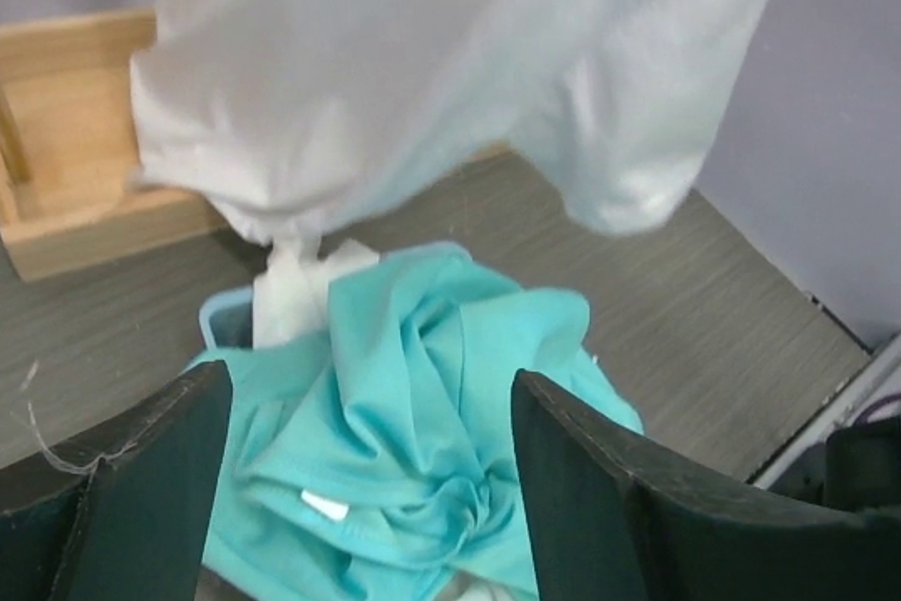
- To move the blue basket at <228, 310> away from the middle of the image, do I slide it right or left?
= left
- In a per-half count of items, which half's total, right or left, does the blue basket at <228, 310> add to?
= left
